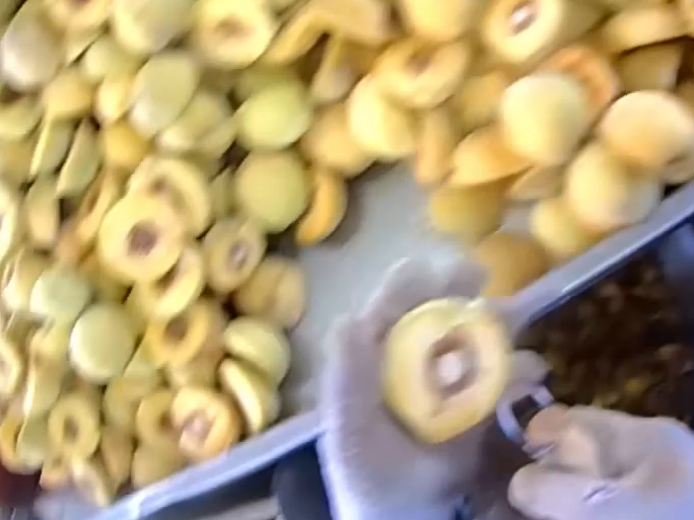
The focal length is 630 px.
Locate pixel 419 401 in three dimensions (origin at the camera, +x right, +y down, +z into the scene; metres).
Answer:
(0.034, 0.072, 0.309)

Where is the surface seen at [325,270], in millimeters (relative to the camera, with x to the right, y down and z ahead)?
(-20, 10, 581)

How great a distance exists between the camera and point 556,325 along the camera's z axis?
0.791m

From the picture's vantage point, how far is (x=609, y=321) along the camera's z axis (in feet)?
2.550

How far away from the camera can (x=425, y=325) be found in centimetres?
30.6

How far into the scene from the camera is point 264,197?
0.536 metres

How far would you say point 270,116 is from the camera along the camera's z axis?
20.25 inches

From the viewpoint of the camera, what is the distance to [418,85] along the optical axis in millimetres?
448

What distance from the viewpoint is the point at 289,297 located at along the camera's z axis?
560 millimetres

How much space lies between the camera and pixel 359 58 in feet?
1.644

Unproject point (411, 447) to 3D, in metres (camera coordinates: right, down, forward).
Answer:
(0.030, 0.096, 0.309)

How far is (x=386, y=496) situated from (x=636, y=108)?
28.4 centimetres

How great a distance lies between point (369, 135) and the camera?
1.600 feet

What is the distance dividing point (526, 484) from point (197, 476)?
36.1 cm
